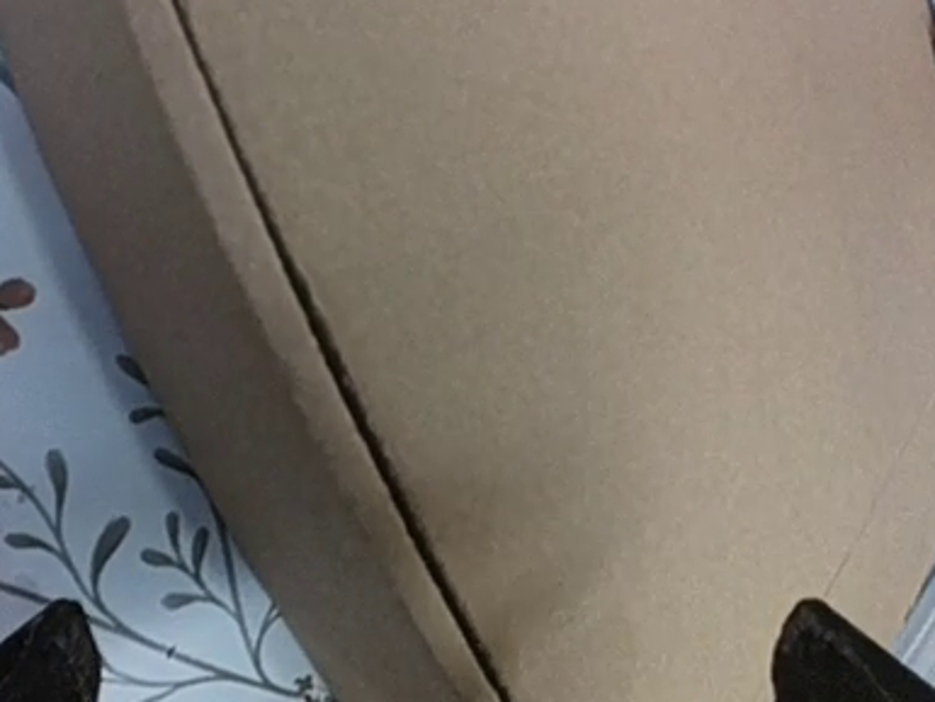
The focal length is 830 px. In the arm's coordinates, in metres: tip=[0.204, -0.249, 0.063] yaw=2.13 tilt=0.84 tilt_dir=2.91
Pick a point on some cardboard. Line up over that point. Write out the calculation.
Cardboard: pixel (494, 112)
Spot straight below the gripper: (388, 638)
Offset right in the picture ~ 0.011 m
Offset up in the picture ~ 0.070 m
Picture right, in the arm's axes = (cos(yaw), sin(yaw)) = (cos(2.13), sin(2.13)) = (-0.531, 0.848)
Picture up, in the arm's axes = (-sin(yaw), cos(yaw)) = (-0.848, -0.531)
Move = offset right * picture right + offset up * picture up = 0.011 * (-0.531, 0.848) + 0.070 * (-0.848, -0.531) = (-0.065, -0.028) m
Target = tip + move = (0.204, -0.249) + (-0.065, -0.028) = (0.139, -0.277) m
Distance to move = sqrt((-0.065)**2 + (-0.028)**2) = 0.071 m
Already lined up (within 0.02 m)? 0.071 >= 0.02, so no
